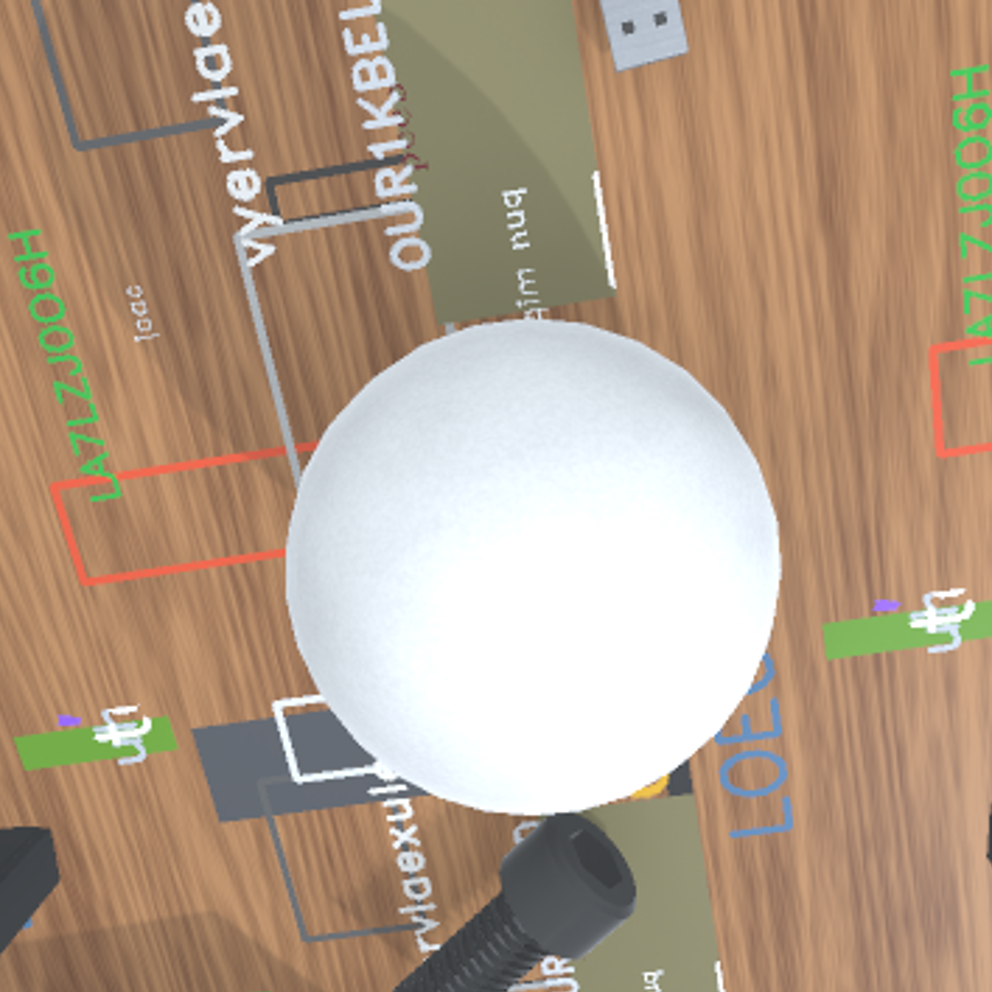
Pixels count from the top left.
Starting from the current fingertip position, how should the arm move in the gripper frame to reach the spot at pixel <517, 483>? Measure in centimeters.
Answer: left by 0.3 cm, up by 2.5 cm and forward by 3.7 cm
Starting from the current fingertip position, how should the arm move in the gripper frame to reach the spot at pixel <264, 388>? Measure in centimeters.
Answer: left by 5.4 cm, up by 2.6 cm and forward by 10.6 cm
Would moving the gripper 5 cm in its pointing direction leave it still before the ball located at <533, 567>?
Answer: nope
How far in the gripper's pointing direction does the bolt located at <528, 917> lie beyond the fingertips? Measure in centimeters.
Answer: roughly 8.5 cm
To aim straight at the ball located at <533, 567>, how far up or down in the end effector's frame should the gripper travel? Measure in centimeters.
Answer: up by 1.6 cm
